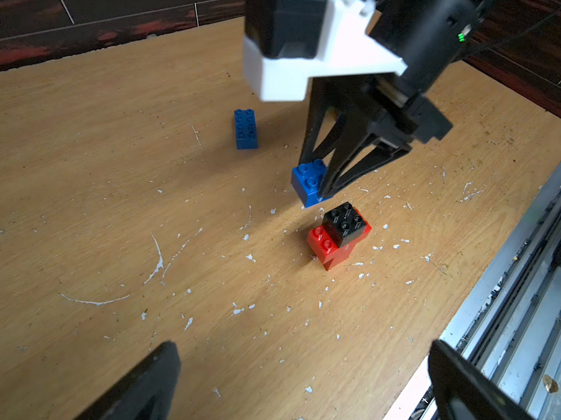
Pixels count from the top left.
which one closer to camera, the spot at (234, 372) or the metal rail located at (555, 293)? The spot at (234, 372).
Where along the depth axis is the black brick located at (344, 221), counting from the camera (m)? About 0.245 m.
In this picture, how far from the camera is the blue oblong brick located at (245, 130) (m)? About 0.389 m.
farther from camera: the red brick located at (320, 243) or the blue square lego brick located at (306, 183)? The red brick.
Find the real distance, not the image one, between the blue oblong brick located at (245, 130) and the blue square lego brick located at (306, 183). I need it in m. About 0.206 m.
